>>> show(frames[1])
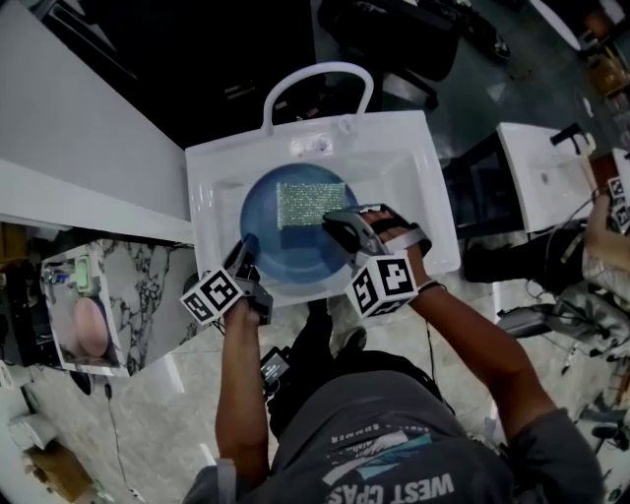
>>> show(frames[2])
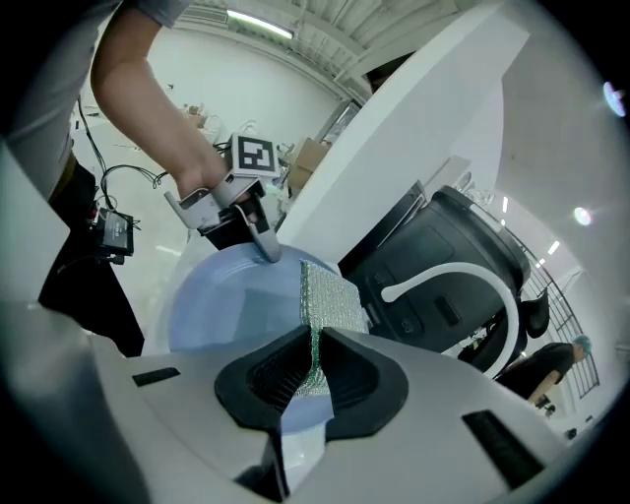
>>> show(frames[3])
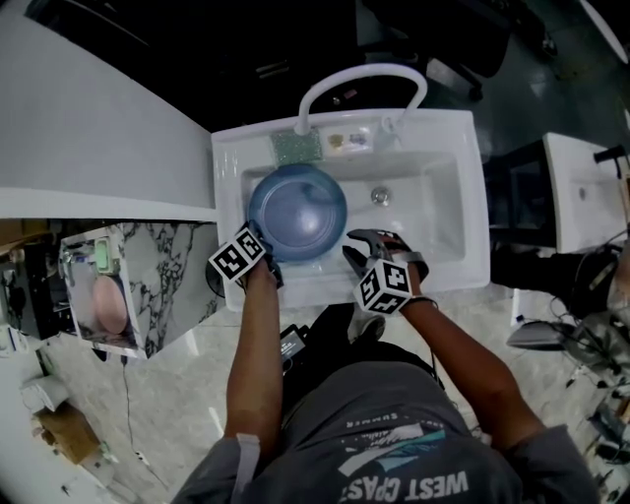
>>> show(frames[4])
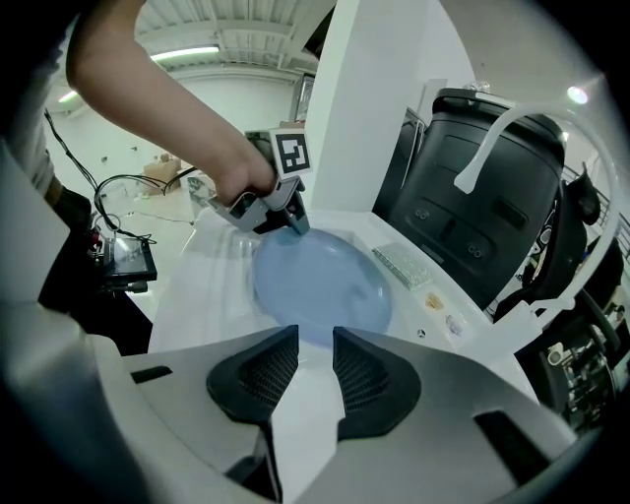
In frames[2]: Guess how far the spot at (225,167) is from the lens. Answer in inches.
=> Approximately 6.1 in.
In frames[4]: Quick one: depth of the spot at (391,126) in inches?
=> Approximately 12.9 in.
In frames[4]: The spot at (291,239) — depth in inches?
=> Approximately 10.6 in.
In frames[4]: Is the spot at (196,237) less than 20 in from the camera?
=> Yep.
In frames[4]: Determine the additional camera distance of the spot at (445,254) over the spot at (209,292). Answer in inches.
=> Approximately 10.2 in.
